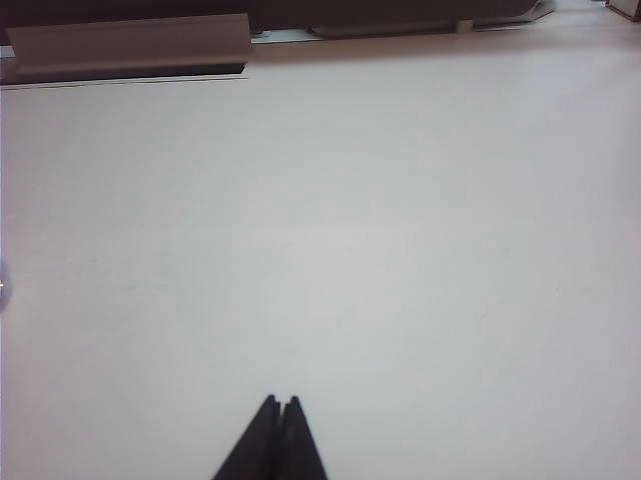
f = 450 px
<question>Which one is closer to the lens, the spot at pixel [567, 386] or the spot at pixel [25, 164], in this image? Reply in plain English.</question>
<answer>The spot at pixel [567, 386], by the look of it.</answer>
<question>Say how far the spot at pixel [25, 164] is from the spot at pixel [567, 386]. Roughly is fine. Reply in plain English.</question>
<answer>Straight line: 49 cm.</answer>
<question>How far back from the lens is the spot at pixel [564, 254]? Roughly is fine. Reply in plain English.</question>
<answer>Its depth is about 30 cm.</answer>
<question>The spot at pixel [556, 299] is how far from the spot at pixel [564, 254]? Roughly is fine. Reply in plain English.</question>
<answer>roughly 4 cm</answer>
<question>Compare the spot at pixel [149, 115] with the spot at pixel [369, 239]: which one is closer to the camera? Reply in plain English.</question>
<answer>The spot at pixel [369, 239], by the look of it.</answer>
<question>What's the length of the vector from the spot at pixel [369, 239] to the spot at pixel [188, 220]? Roughly is fine. Reply in plain English.</question>
<answer>They're about 14 cm apart.</answer>
<question>From where this photo was taken, how far away is the spot at pixel [556, 299]? Roughly is fine. Reply in plain English.</question>
<answer>Roughly 27 cm from the viewpoint.</answer>
